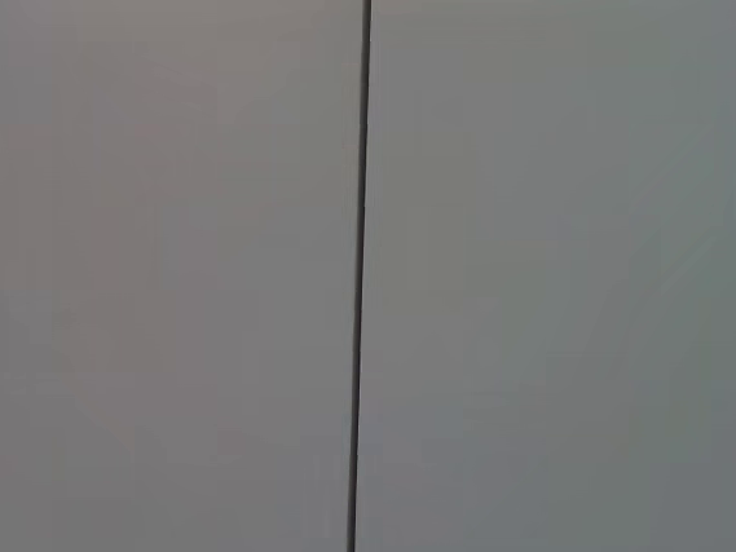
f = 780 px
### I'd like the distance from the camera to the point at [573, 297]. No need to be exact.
36 centimetres.

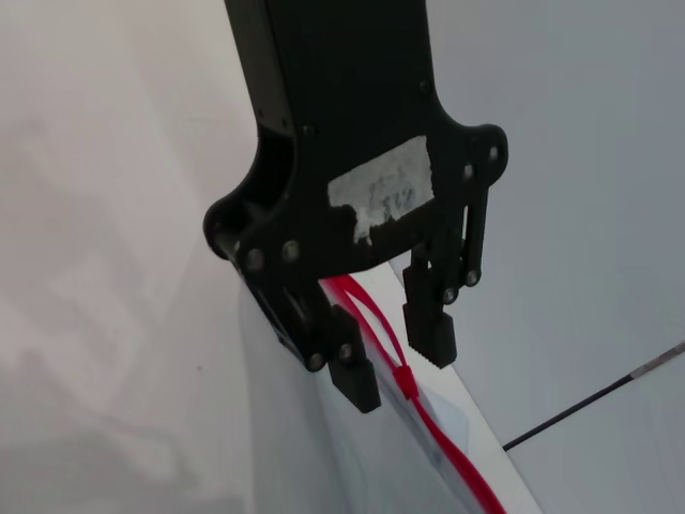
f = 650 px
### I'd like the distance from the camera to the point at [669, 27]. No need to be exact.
37 centimetres.

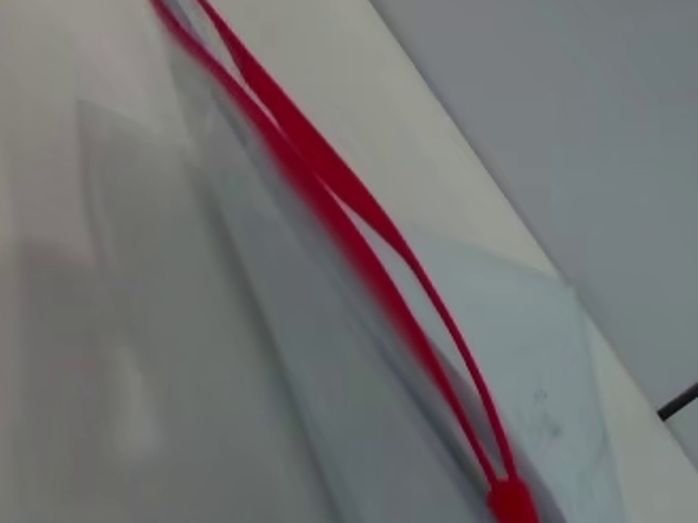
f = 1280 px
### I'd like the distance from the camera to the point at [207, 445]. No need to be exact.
34 centimetres.

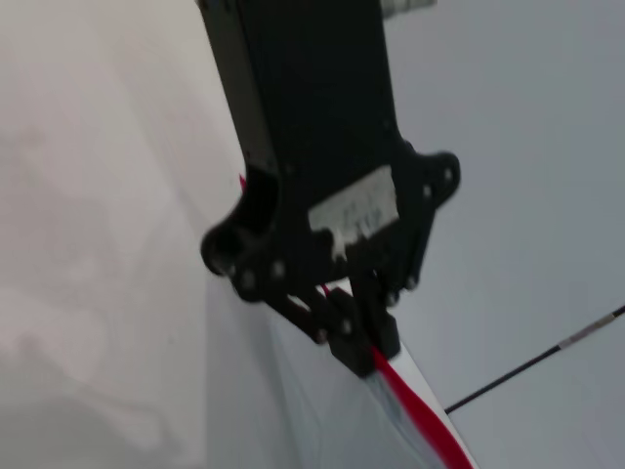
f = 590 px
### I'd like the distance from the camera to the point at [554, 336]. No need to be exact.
43 centimetres.

